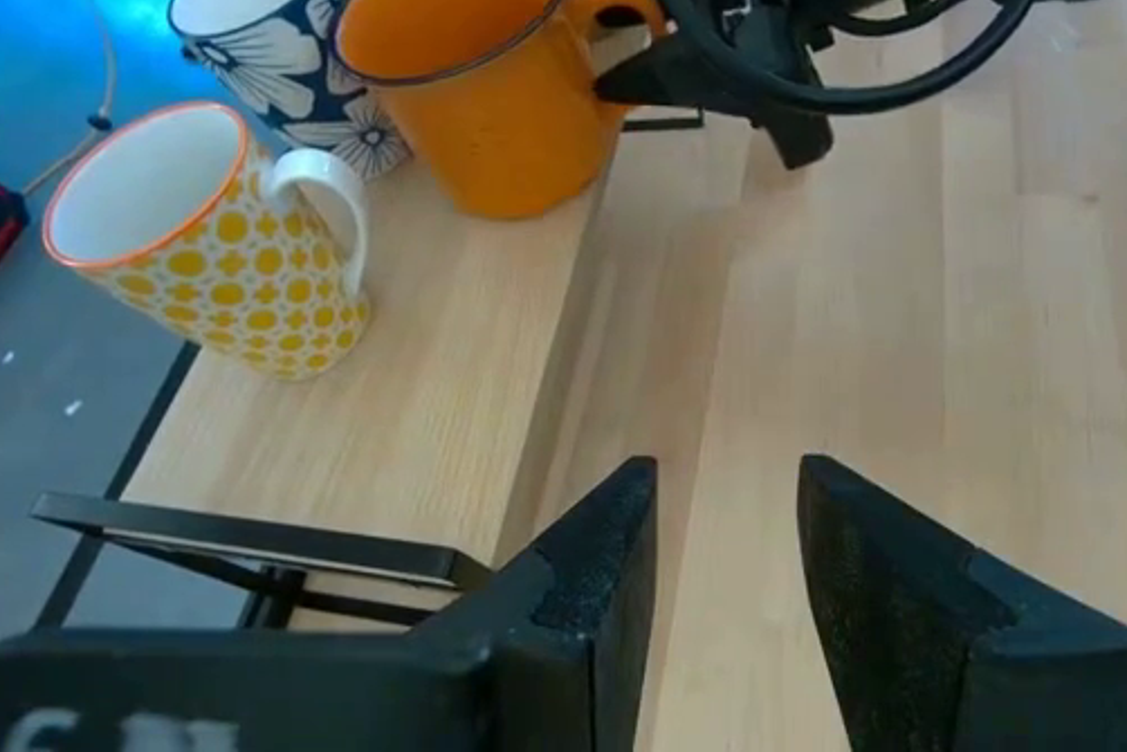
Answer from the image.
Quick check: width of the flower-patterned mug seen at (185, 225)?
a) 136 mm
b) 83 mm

b

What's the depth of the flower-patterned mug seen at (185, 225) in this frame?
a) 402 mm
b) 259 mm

b

